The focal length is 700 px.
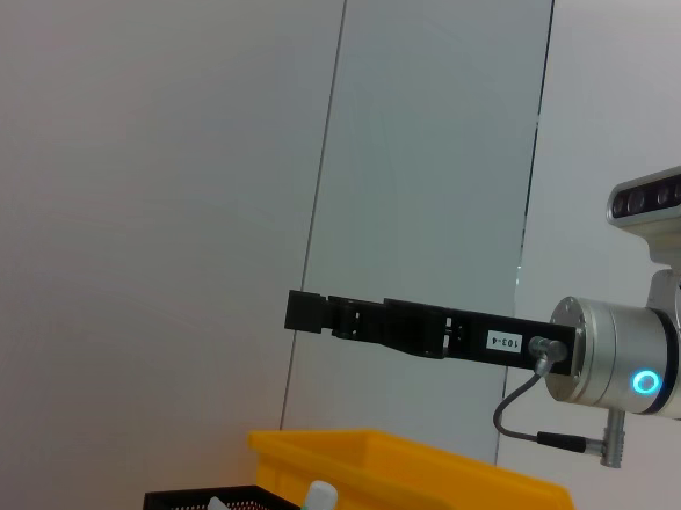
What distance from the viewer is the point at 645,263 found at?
0.834 metres

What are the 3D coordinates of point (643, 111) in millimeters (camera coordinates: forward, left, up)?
(862, -366, 174)

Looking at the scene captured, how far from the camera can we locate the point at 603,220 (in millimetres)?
868

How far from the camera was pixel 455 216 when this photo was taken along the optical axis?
2.595ft

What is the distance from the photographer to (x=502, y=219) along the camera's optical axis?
0.877m

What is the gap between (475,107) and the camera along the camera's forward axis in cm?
81.0

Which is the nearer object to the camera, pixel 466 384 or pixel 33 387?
pixel 33 387

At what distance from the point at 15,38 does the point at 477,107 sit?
531 millimetres

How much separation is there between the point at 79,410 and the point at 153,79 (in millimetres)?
225

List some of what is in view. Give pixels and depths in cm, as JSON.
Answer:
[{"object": "pen holder", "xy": [188, 508], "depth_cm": 38.3}]

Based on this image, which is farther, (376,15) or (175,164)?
(376,15)

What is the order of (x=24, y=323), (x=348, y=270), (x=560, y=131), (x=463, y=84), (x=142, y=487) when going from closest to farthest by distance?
1. (x=24, y=323)
2. (x=142, y=487)
3. (x=348, y=270)
4. (x=463, y=84)
5. (x=560, y=131)

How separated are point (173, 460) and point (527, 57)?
663mm

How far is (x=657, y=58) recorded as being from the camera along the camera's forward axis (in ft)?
2.828

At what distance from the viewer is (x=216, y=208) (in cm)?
53.0

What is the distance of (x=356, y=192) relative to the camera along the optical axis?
65.5 centimetres

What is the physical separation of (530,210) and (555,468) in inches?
12.72

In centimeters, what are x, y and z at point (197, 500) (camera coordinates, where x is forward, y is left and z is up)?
(38.9, 7.8, -13.4)
